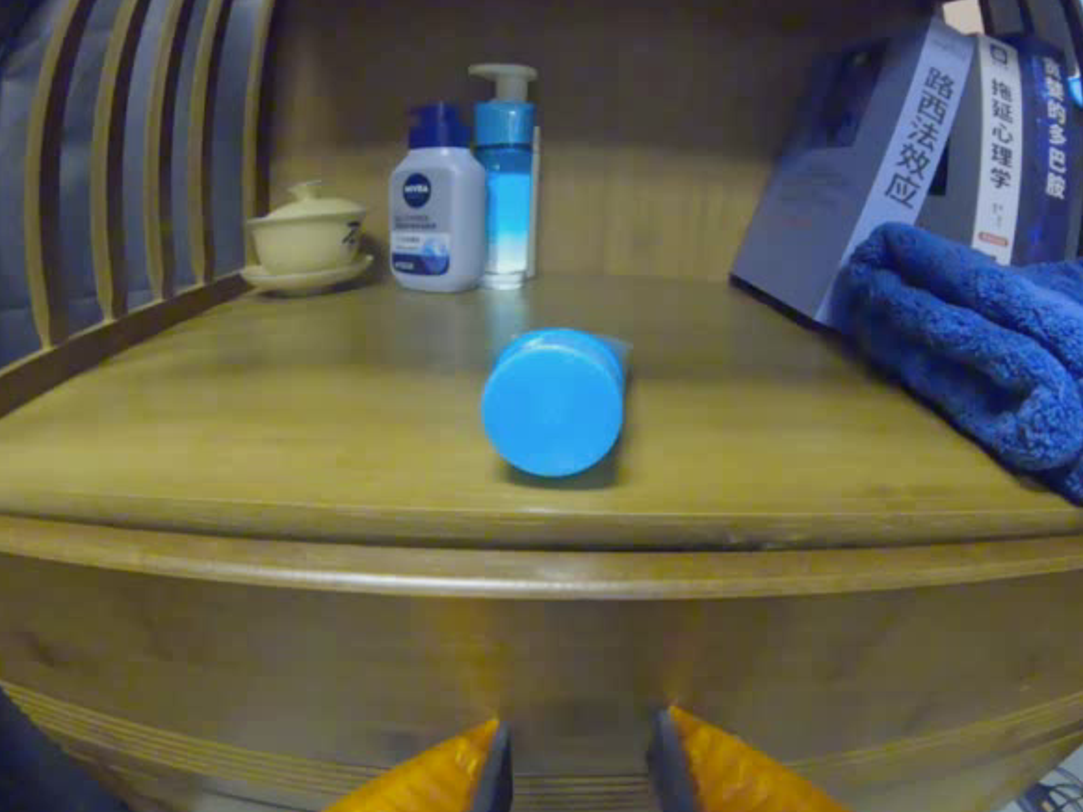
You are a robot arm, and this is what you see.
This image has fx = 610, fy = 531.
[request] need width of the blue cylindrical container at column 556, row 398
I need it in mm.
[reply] 30 mm.
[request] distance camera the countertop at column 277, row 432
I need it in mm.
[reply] 153 mm.
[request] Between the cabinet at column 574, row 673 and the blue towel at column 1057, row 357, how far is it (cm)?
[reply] 16.7 cm.
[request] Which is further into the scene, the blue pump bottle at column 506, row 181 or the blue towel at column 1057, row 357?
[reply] The blue pump bottle.
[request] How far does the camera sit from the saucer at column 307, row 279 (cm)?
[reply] 32.0 cm.
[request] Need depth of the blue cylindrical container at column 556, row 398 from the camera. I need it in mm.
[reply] 124 mm.
